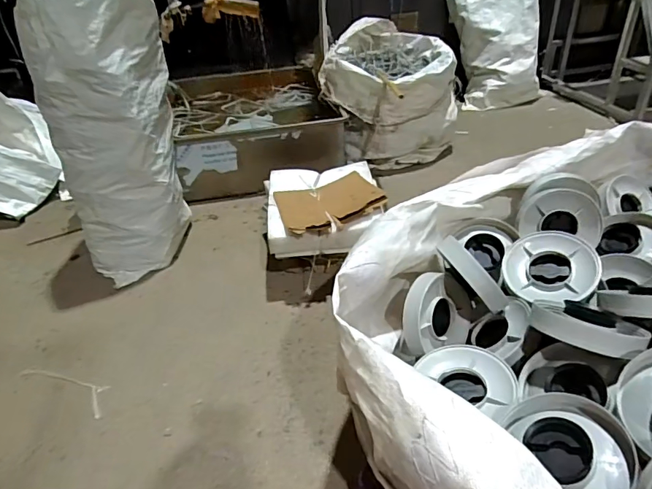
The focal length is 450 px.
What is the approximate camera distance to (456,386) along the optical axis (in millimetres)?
687

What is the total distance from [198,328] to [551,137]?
186.6 centimetres

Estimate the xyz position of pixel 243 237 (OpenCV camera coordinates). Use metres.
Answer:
(-0.297, -0.025, 1.623)

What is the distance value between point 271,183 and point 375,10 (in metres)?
1.660

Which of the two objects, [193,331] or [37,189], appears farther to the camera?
[37,189]

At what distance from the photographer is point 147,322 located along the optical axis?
4.308ft

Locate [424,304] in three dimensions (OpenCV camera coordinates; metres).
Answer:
(0.167, 0.102, 0.761)

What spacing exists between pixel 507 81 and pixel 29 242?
8.305 feet

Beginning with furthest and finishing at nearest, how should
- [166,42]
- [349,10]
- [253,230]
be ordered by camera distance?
[349,10] → [166,42] → [253,230]

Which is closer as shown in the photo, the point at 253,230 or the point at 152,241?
the point at 152,241

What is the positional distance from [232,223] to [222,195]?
230 millimetres

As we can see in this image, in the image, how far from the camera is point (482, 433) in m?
0.477

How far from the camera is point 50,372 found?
3.725 feet

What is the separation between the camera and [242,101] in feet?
7.885

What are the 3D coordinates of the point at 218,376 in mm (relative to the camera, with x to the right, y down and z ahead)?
(-265, 326, 1113)

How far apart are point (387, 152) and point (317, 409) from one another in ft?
4.071

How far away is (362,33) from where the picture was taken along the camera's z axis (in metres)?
2.230

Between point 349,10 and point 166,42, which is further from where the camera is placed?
point 349,10

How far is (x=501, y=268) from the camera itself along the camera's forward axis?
0.860m

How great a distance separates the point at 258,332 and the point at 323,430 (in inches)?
13.91

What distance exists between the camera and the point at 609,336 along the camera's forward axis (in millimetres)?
633

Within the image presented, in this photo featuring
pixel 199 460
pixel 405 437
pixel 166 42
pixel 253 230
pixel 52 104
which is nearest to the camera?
pixel 405 437

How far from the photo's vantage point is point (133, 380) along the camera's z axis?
1125 millimetres
